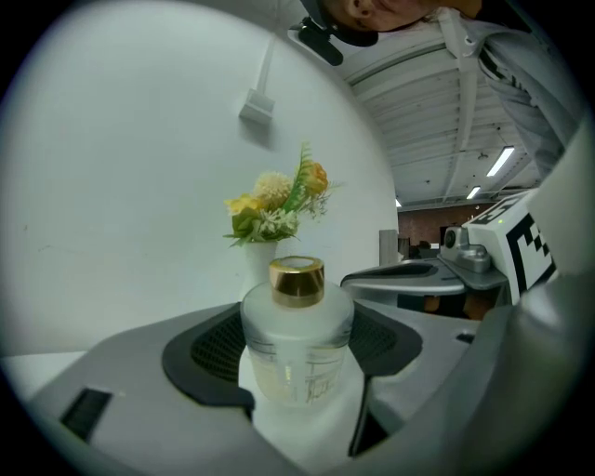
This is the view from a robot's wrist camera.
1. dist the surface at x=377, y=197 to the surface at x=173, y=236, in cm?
121.0 cm.
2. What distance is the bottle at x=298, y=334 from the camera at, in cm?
5.9 cm.
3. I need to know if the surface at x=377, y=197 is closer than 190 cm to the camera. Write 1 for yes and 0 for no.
1
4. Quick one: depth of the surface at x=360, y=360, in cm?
6.5 cm.
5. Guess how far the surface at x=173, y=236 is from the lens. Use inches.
8.3 in.
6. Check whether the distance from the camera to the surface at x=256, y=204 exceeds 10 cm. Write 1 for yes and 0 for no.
1
